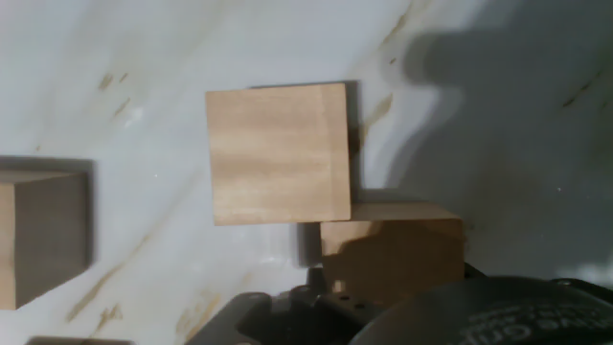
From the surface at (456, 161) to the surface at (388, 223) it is 95 mm.
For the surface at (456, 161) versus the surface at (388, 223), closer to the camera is the surface at (388, 223).
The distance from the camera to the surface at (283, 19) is 242 mm.
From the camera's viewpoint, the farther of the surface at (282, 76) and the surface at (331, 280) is the surface at (282, 76).
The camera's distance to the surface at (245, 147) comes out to 191 mm.
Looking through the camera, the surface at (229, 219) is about 195 mm away.
